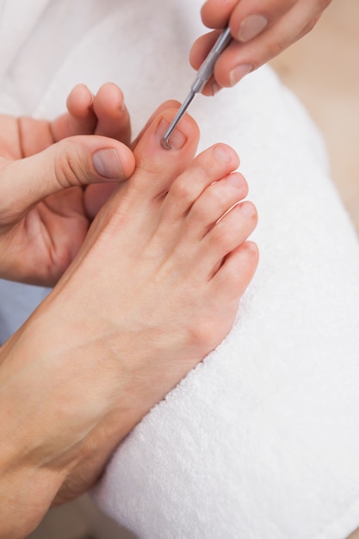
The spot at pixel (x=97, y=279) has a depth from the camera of 49.7 centimeters.
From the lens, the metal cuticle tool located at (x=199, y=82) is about 43.1 centimeters away.
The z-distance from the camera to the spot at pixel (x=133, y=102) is 57.1 centimeters.
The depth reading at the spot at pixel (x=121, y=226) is 50.4 centimeters.
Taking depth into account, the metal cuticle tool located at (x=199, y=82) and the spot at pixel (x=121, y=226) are 10.7 centimeters apart.
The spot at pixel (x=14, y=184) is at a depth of 49.2 centimeters.
